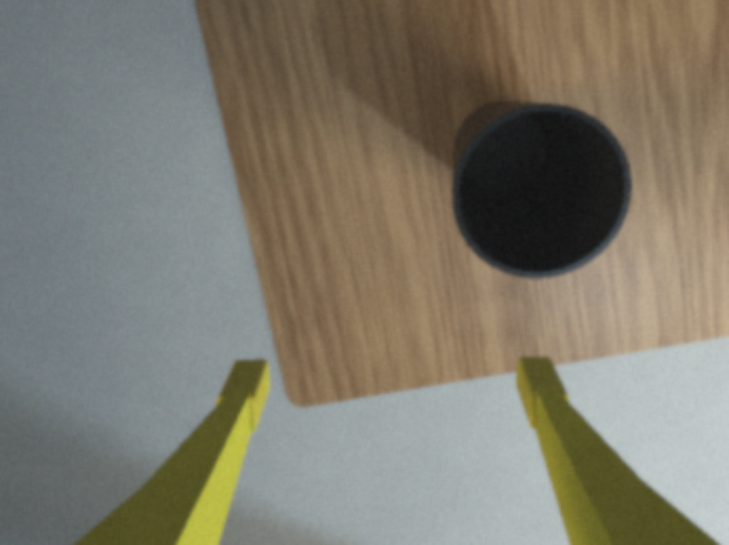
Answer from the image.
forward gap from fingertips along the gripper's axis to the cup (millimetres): 195
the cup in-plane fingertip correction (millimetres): right 79; up 5
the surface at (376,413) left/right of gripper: left
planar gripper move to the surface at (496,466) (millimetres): right 66; down 183
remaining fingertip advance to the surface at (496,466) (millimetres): 220
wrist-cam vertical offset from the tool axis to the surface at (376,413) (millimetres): down 144
